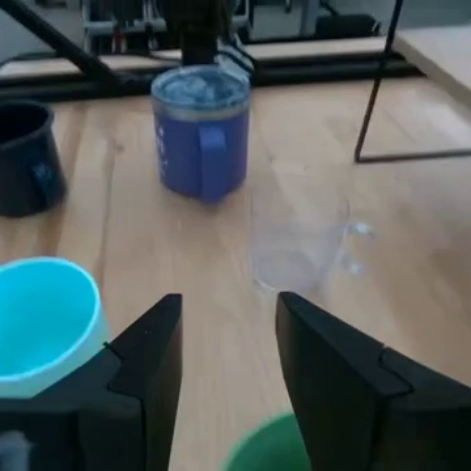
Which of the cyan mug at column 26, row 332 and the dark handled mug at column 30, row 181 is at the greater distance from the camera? dark handled mug
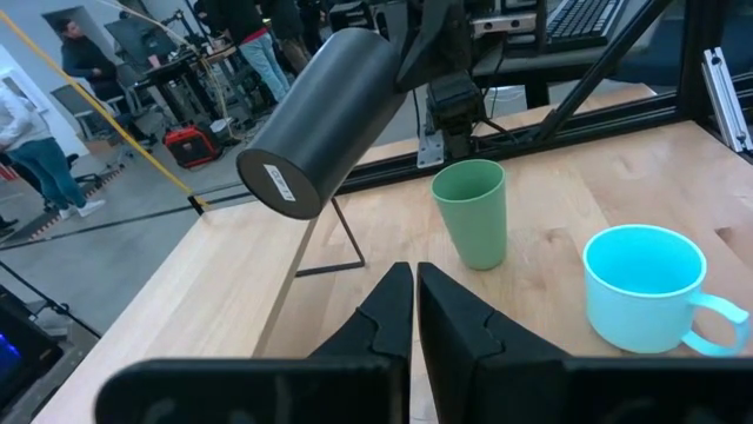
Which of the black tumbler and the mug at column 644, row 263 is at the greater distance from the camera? mug
